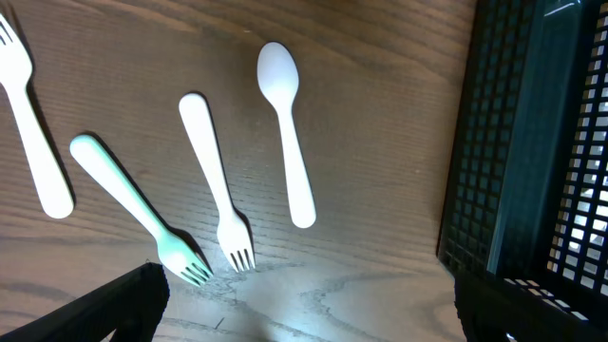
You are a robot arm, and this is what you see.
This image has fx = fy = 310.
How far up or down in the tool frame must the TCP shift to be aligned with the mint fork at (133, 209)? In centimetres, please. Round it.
Down 7 centimetres
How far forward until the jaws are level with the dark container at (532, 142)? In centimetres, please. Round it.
Roughly 20 centimetres
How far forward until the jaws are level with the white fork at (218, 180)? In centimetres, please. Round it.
Roughly 17 centimetres
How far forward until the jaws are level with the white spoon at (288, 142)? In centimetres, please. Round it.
Roughly 18 centimetres
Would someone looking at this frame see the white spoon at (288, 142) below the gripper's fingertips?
No
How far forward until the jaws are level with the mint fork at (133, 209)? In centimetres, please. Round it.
Roughly 15 centimetres
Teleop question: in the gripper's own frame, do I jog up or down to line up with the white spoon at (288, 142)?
Down
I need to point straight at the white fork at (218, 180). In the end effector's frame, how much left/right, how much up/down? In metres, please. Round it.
Left 0.08 metres, down 0.05 metres
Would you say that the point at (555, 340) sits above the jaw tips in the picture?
No
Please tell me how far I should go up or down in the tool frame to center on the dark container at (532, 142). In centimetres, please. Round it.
Down 3 centimetres
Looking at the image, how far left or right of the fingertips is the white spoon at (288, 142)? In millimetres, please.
Left 16 millimetres
